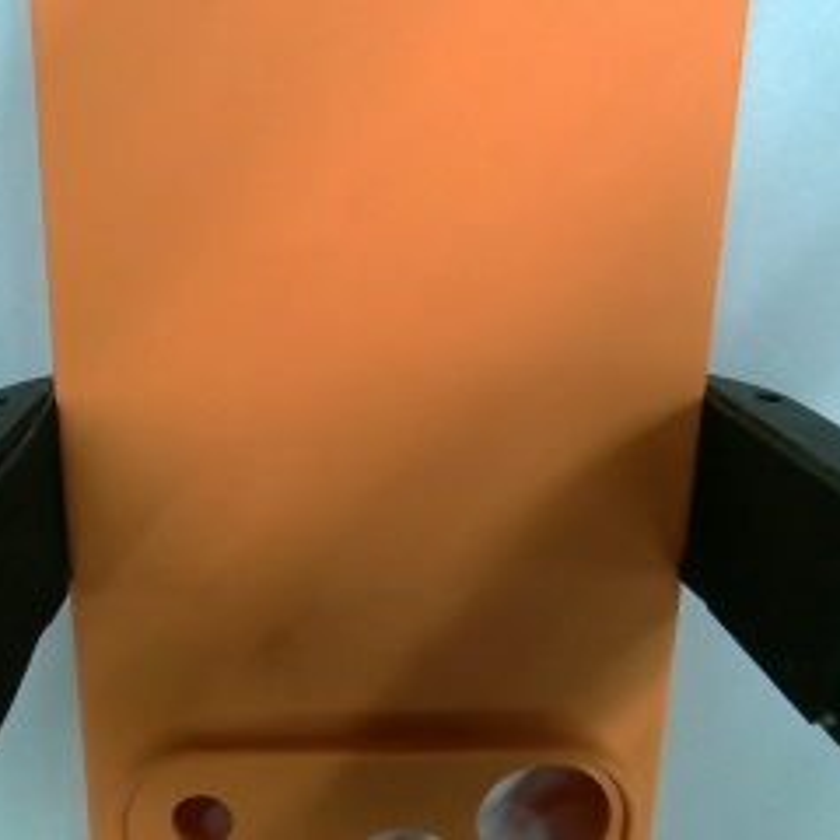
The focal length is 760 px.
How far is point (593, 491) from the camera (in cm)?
8.5
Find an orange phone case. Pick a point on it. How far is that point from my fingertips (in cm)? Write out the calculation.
Where the fingertips would meet: at (393, 433), depth ≈ 11.2 cm
Orange phone case: at (383, 201), depth ≈ 7.7 cm
Forward = object depth - fingertip depth = 7.7 - 11.2 = -3.5 cm
Right of the fingertips ≈ -0.4 cm
Down from the fingertips ≈ -2.4 cm
Straight-line distance = sqrt(forward^2 + right^2 + down^2) = sqrt((-3.5)^2 + (-0.4)^2 + (-2.4)^2) = 4.3 cm
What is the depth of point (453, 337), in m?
0.080
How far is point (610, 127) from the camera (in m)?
0.076
